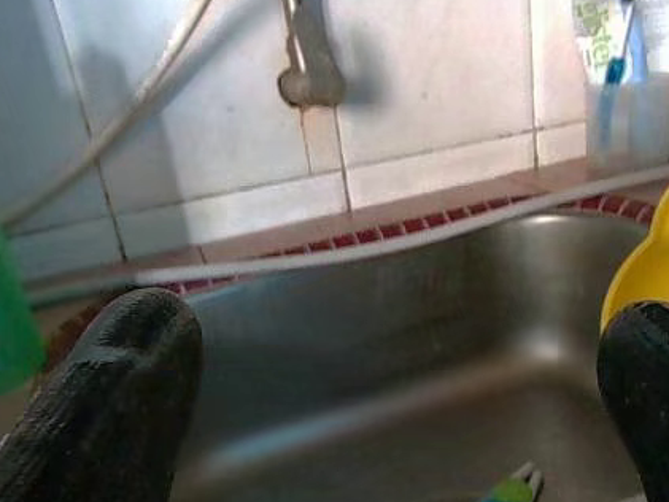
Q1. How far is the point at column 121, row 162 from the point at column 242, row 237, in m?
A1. 0.104 m

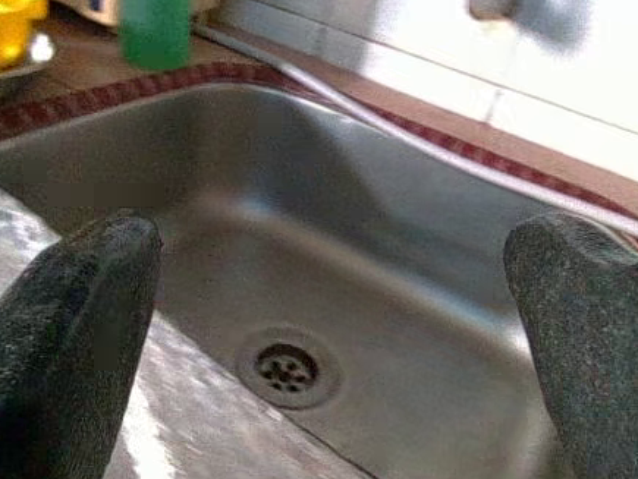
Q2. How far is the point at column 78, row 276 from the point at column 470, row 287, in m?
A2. 0.468 m

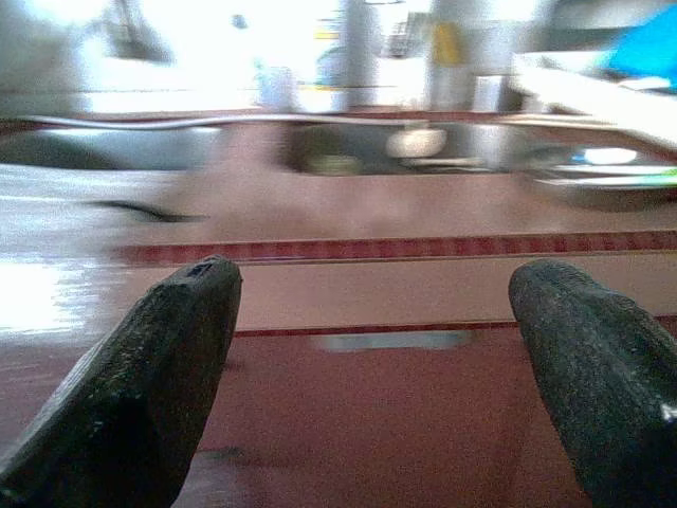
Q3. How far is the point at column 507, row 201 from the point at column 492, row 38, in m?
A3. 0.474 m

